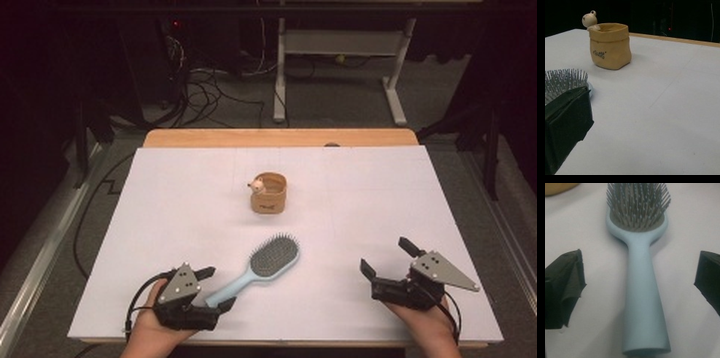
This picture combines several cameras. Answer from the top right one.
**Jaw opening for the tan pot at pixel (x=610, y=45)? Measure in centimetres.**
7.6 centimeters

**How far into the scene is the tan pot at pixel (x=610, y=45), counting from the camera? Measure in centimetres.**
29.4 centimeters

